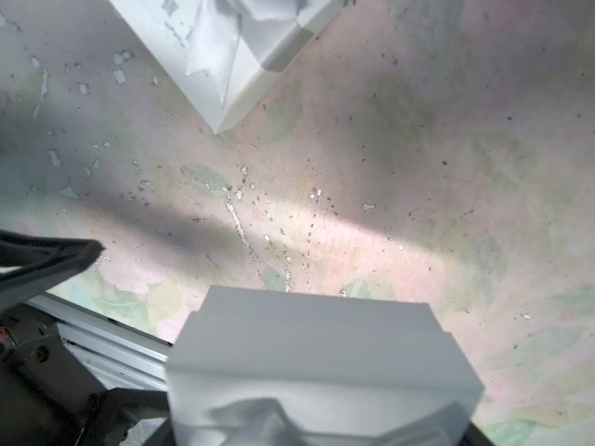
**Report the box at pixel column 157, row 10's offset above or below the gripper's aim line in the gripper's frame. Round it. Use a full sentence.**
For the arm to point straight at the box at pixel column 157, row 10, its up/down shift in the gripper's frame is 11 centimeters up.

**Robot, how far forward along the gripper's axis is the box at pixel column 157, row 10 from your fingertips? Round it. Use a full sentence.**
The fingertips would come level with the box at pixel column 157, row 10 after a forward move of 8 centimeters.

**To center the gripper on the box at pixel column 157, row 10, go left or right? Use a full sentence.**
To bring the tool in line with the box at pixel column 157, row 10, nudge it left.

